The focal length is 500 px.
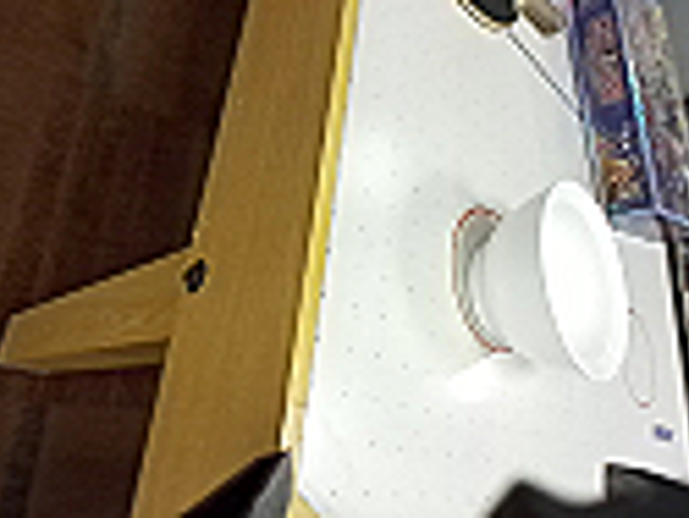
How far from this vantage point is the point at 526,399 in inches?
17.07

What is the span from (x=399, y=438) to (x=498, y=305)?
12.2cm

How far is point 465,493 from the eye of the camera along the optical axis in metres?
0.35

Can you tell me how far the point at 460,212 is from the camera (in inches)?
16.19

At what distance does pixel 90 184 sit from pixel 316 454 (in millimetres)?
894

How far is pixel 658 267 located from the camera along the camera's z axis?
79.6 centimetres

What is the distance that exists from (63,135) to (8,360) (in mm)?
452

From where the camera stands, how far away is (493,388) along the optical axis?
0.40m

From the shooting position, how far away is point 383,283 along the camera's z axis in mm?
331

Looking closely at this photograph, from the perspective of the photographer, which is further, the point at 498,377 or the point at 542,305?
the point at 498,377

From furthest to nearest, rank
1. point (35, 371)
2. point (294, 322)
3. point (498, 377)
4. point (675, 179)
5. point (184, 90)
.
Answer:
point (184, 90), point (35, 371), point (675, 179), point (498, 377), point (294, 322)

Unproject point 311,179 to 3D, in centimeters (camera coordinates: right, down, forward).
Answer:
(-1.9, -4.6, 29.1)

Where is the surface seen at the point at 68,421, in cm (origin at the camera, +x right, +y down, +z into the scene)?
(-47.9, 28.3, 88.2)

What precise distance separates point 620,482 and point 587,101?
665mm

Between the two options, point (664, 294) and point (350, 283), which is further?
point (664, 294)

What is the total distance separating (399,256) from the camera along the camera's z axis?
34.7 centimetres

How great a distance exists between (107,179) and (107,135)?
0.09 m

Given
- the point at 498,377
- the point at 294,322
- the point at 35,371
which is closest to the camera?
the point at 294,322

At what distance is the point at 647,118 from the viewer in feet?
2.09

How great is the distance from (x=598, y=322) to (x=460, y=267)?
136 mm

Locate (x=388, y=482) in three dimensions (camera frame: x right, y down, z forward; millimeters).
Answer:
(27, 134, 299)

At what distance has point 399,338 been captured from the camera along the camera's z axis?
33.2cm

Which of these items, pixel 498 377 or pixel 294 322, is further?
pixel 498 377
